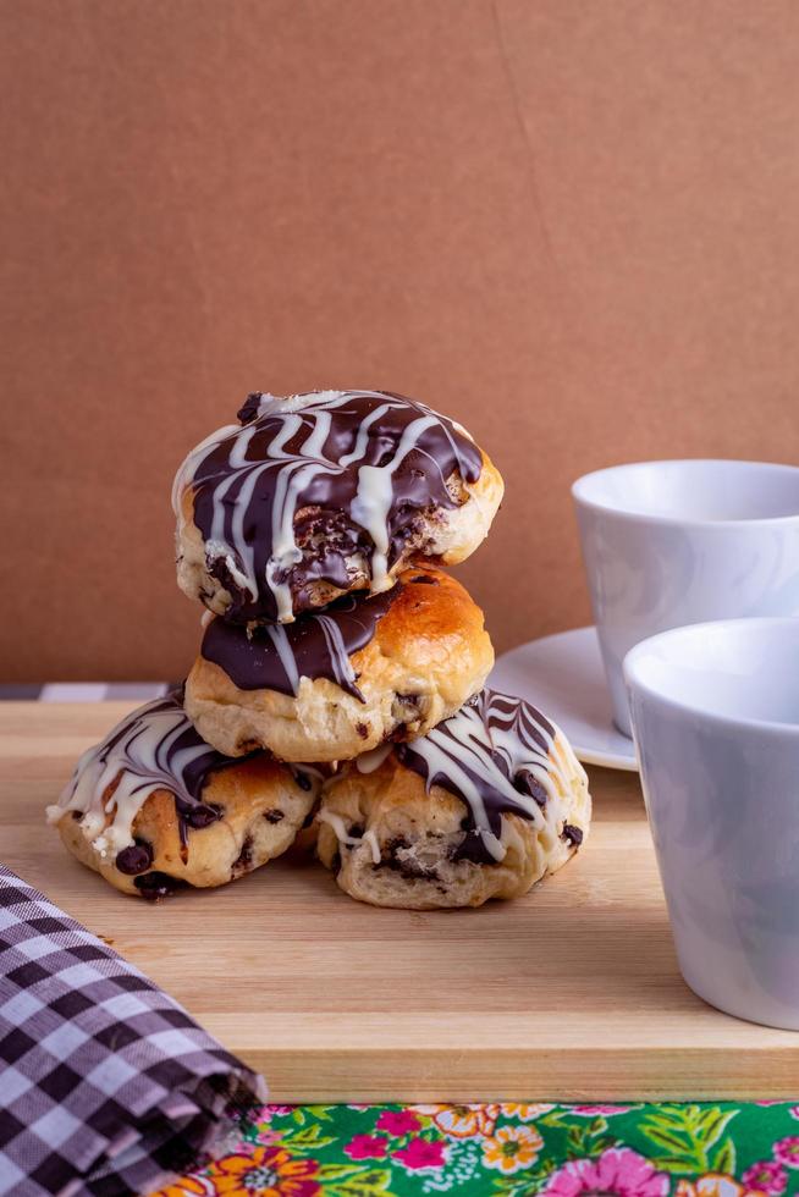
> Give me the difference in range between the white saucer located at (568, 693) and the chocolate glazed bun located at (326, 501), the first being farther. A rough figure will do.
The depth of the white saucer located at (568, 693) exceeds that of the chocolate glazed bun located at (326, 501) by 14 cm.
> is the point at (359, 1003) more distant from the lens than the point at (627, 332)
no
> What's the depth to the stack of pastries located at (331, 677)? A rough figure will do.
Relative to the camera, the stack of pastries located at (331, 677) sits at a depth of 45 cm.
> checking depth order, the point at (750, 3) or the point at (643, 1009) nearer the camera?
From the camera's viewpoint, the closer of the point at (750, 3) and the point at (643, 1009) is the point at (643, 1009).
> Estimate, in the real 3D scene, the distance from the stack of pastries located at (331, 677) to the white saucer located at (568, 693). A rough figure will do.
The real-world distance between the stack of pastries located at (331, 677) and the white saucer located at (568, 693) is approximately 15 cm.
